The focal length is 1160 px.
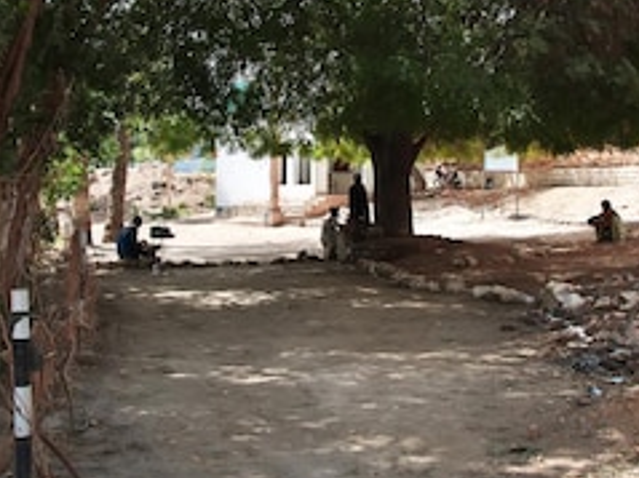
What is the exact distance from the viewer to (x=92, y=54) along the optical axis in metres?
9.44

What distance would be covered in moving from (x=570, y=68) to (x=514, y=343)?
310 cm

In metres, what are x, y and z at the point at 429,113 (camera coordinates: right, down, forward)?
(1.18, -1.36, 12.43)

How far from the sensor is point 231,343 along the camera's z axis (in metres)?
9.89

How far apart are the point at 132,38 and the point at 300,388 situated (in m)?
5.23

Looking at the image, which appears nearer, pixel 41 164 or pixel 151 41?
pixel 41 164

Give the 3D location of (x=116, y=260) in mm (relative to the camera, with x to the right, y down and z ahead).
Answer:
(-3399, 346, 19478)

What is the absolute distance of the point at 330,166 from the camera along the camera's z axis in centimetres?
3590

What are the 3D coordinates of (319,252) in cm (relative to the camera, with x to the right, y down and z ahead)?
(0, 23, 2114)

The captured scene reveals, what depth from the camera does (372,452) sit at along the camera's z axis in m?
6.18

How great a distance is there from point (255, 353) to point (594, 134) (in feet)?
23.7

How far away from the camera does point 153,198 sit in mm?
42079

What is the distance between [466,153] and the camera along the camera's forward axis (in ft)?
78.1

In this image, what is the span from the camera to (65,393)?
22.8 ft

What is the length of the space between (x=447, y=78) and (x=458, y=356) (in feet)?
9.55

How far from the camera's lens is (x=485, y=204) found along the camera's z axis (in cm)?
3170

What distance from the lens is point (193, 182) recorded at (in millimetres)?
42556

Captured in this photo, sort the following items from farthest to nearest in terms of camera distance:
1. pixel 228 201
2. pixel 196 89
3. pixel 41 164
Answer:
pixel 228 201 → pixel 196 89 → pixel 41 164

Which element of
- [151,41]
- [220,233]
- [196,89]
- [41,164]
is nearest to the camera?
[41,164]

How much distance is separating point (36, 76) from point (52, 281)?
5.17 m

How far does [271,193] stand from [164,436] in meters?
26.9

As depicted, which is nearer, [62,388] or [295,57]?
[62,388]

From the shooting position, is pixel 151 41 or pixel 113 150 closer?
pixel 151 41
